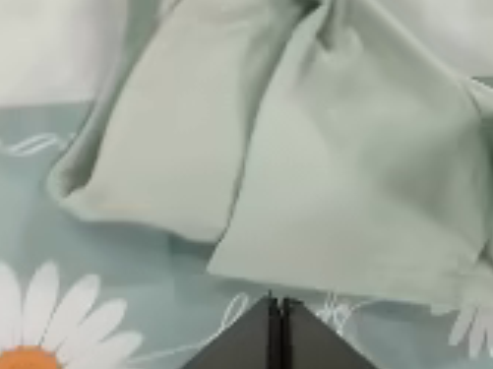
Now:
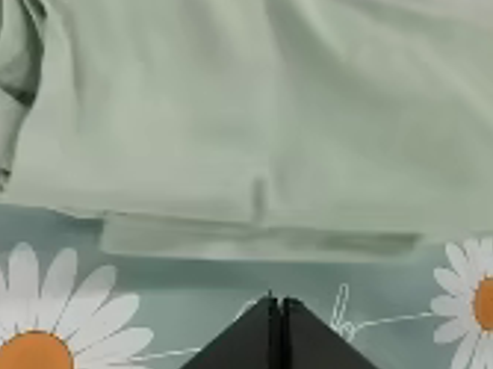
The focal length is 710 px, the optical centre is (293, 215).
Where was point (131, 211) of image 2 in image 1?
[111, 216]
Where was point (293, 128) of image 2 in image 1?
[277, 112]
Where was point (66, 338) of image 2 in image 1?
[54, 349]
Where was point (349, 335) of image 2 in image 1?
[344, 316]
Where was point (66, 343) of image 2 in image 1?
[54, 355]
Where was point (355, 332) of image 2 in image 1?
[350, 312]
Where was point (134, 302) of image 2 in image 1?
[121, 308]
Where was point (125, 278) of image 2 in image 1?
[110, 286]
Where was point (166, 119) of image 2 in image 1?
[141, 118]
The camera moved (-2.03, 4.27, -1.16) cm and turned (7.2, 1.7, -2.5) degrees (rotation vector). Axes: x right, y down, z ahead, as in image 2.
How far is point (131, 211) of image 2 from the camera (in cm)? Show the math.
Match in image 1: (111, 216)
Lens distortion: small
Corrected for the turn = (111, 216) rotated by (-7.2, -1.7, 2.5) degrees = (85, 297)
Shift in y = 297 - 211 = 86 px
Pixels from centre = 297 - 215 = 82 px
Depth = (focal length * move down - pixels from centre * move ahead) / shift = (710 * 4.27 - 82 * (-1.16)) / 86 = (3031.7 - (-95.12)) / 86 = 3126.82 / 86 = 36.4 cm
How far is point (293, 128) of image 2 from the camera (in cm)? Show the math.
Match in image 1: (277, 112)
Lens distortion: small
Corrected for the turn = (277, 112) rotated by (-7.2, -1.7, 2.5) degrees = (259, 201)
Shift in y = 201 - 128 = 73 px
Pixels from centre = 201 - 215 = -14 px
Depth = (focal length * move down - pixels from centre * move ahead) / shift = (710 * 4.27 - (-14) * (-1.16)) / 73 = (3031.7 - 16.24) / 73 = 3015.46 / 73 = 41.3 cm
